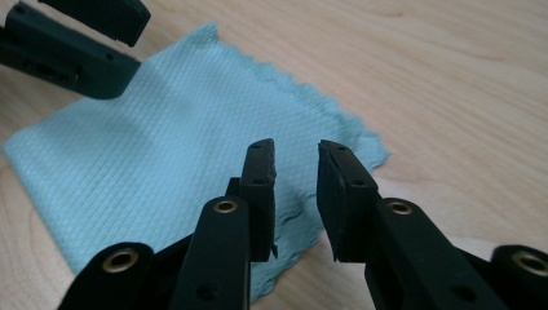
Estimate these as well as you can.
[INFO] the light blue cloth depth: 13 cm
